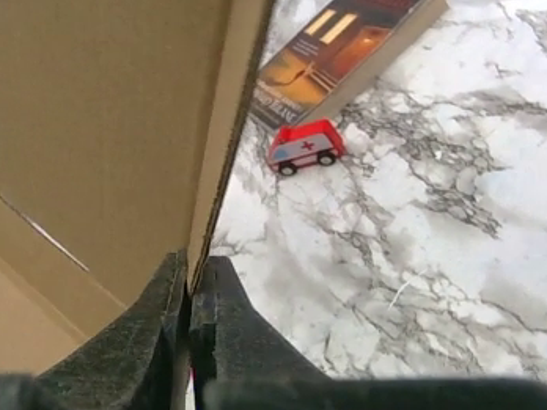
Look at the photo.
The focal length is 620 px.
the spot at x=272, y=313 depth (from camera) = 48.8 centimeters.
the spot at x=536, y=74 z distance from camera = 48.4 centimeters.
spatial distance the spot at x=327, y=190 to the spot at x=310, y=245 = 5.3 centimeters.
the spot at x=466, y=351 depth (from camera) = 39.3 centimeters.
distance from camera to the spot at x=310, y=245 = 50.7 centimeters.
